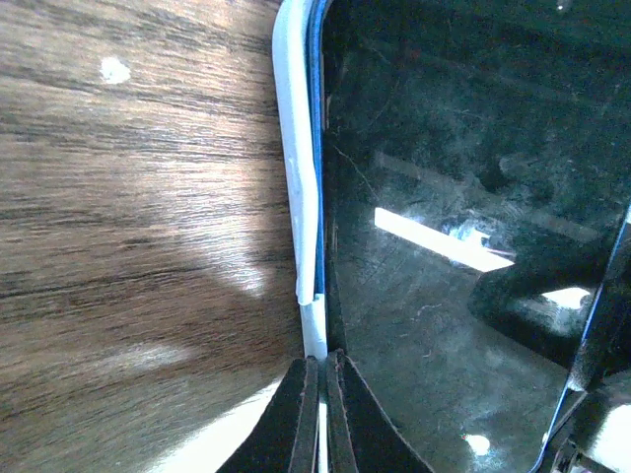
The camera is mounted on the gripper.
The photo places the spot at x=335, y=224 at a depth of four inches.
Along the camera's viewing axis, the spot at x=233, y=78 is three inches out.
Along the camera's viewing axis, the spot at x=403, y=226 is four inches out.
